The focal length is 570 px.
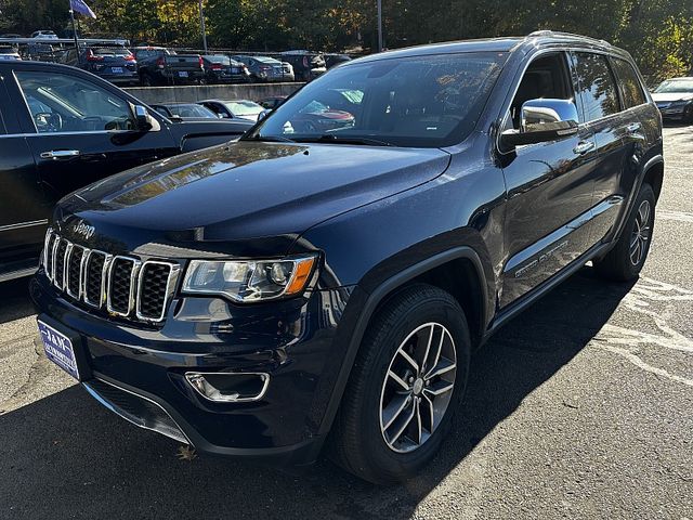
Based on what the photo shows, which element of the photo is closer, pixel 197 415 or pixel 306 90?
pixel 197 415

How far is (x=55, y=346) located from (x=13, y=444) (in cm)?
81

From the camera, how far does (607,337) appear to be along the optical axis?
375 centimetres

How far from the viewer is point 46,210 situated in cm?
445

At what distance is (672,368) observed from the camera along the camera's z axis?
332 cm

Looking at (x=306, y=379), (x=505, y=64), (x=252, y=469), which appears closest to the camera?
(x=306, y=379)

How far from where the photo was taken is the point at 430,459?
253 cm

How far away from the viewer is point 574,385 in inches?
125

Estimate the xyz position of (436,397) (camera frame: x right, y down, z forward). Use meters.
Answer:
(0.41, 0.62, 2.56)

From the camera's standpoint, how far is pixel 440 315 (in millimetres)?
2369

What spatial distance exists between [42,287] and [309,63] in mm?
30453

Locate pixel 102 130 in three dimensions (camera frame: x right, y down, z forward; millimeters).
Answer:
(-2060, -1092, 4809)

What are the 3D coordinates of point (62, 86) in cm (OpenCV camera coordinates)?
(-232, -142, 466)

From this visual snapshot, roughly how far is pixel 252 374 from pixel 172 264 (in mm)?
461

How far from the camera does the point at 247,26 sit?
4594 cm

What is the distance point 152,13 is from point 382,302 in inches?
1962

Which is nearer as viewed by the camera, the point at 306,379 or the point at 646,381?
the point at 306,379

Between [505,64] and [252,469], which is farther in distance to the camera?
[505,64]

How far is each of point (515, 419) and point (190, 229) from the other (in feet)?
6.18

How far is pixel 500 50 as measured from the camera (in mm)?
3135

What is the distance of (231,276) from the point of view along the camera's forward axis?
1.90 metres

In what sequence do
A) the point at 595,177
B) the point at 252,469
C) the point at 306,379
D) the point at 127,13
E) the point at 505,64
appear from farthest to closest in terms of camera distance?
the point at 127,13, the point at 595,177, the point at 505,64, the point at 252,469, the point at 306,379

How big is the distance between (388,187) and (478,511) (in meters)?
1.33
